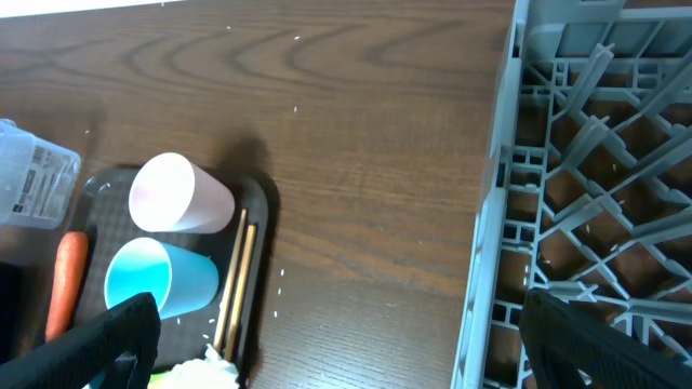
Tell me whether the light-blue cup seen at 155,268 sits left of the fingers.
yes
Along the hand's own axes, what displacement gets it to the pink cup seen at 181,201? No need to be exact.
16 cm to the left, 7 cm down, 23 cm forward
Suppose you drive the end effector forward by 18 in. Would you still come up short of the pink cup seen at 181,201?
no
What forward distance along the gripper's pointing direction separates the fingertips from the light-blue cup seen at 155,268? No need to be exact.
22 cm
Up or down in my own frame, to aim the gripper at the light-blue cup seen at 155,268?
down
